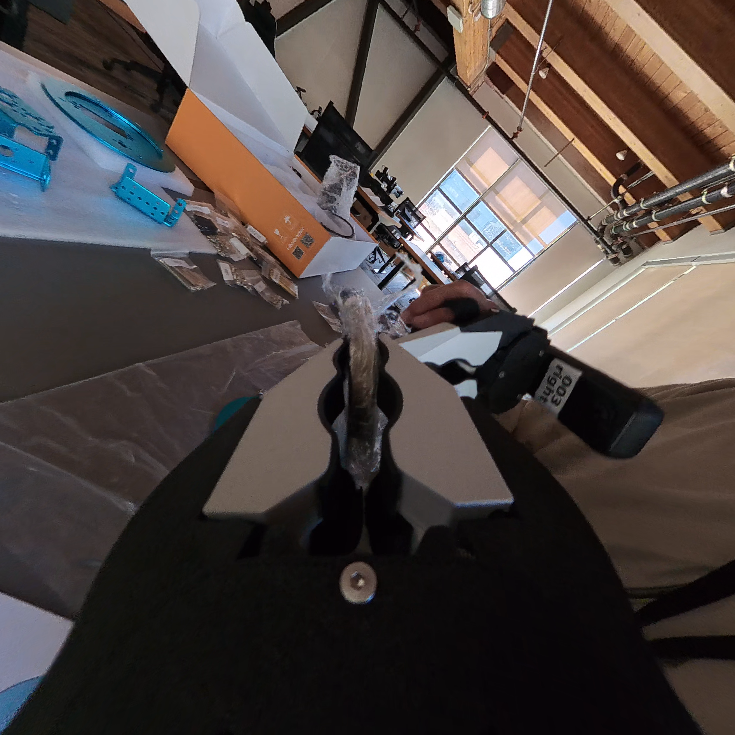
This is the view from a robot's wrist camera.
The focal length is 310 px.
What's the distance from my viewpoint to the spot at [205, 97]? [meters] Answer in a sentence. The spot at [205, 97] lies at roughly 0.477 m from the camera.
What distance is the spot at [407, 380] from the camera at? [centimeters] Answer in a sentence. The estimated depth of the spot at [407, 380] from the camera is 10.3 cm.
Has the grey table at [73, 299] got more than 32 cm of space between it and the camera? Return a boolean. False
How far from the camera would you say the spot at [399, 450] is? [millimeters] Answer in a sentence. Looking through the camera, the spot at [399, 450] is about 78 mm away.
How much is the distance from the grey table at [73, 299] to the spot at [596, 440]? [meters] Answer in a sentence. The grey table at [73, 299] and the spot at [596, 440] sit about 0.360 m from each other.
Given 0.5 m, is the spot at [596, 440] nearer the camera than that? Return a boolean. True
